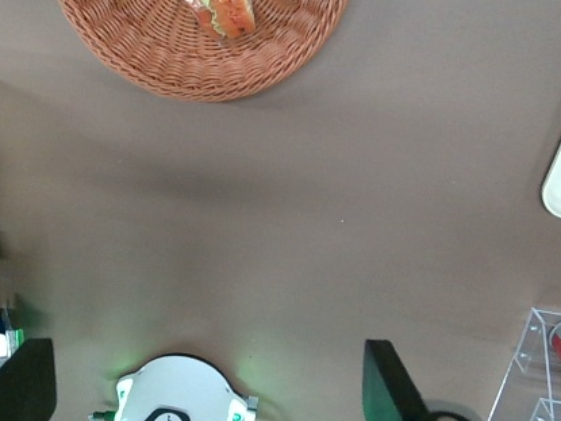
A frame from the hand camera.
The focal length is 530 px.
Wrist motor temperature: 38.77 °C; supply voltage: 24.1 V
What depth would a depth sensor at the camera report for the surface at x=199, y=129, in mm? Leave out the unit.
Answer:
593
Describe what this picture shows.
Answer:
A robot gripper's view looks down on a plain grey-brown surface with a round woven basket holding a food-like item at the top, a clear container at the lower right and a white rounded device at the bottom.
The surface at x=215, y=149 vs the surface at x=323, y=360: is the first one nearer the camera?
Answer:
yes
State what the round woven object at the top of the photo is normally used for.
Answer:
Holding or serving food
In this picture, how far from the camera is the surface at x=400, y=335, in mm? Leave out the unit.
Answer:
699
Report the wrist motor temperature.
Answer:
The wrist motor temperature is 38.77 °C.
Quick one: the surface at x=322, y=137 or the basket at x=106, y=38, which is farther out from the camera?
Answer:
surface at x=322, y=137
